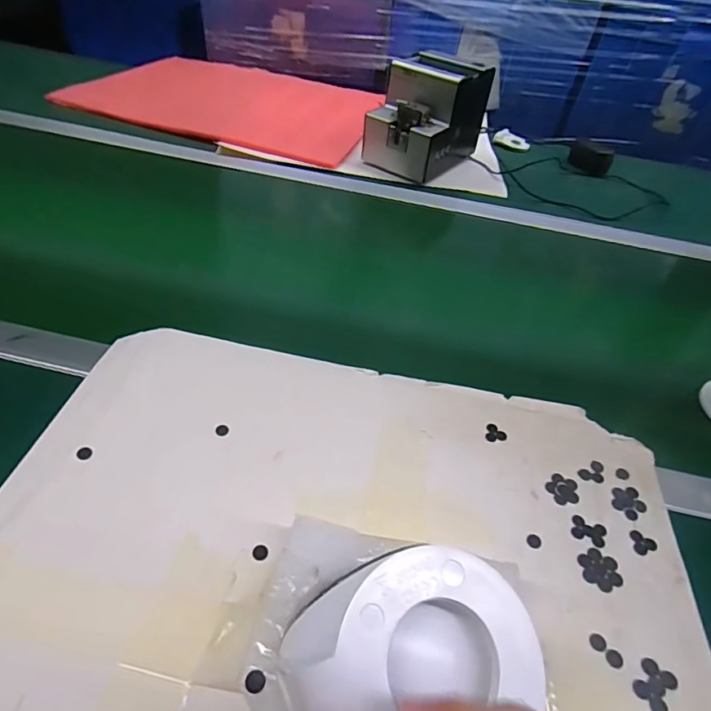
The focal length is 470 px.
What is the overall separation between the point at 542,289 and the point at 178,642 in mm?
1129

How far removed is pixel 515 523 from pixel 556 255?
94.2cm

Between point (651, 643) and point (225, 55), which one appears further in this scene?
point (225, 55)

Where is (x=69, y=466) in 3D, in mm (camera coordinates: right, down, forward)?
(-213, 83, 352)

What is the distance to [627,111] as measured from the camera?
1014 millimetres

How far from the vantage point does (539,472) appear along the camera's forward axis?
39.3 centimetres

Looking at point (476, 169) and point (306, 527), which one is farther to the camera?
point (476, 169)

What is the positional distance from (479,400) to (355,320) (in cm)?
98.5

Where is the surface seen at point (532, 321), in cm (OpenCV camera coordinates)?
(45.9, -8.8, 122.5)

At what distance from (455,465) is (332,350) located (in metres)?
1.069

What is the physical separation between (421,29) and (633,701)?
3.742 ft

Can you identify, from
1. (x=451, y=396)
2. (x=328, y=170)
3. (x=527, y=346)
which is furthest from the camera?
(x=527, y=346)

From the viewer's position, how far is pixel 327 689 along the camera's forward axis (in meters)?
0.171

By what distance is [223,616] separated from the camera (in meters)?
0.291

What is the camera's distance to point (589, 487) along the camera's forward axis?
1.268 feet

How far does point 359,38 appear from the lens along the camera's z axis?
1021mm

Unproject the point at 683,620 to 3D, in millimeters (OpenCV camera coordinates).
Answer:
(224, 181, 321)

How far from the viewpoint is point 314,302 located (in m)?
1.383

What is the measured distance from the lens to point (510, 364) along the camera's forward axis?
127.3 cm

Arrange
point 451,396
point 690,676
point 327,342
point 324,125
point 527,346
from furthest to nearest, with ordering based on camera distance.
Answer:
point 327,342, point 527,346, point 324,125, point 451,396, point 690,676

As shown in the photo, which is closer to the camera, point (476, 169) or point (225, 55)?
point (476, 169)

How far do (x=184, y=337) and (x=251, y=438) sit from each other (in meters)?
0.129

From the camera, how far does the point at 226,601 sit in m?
0.297
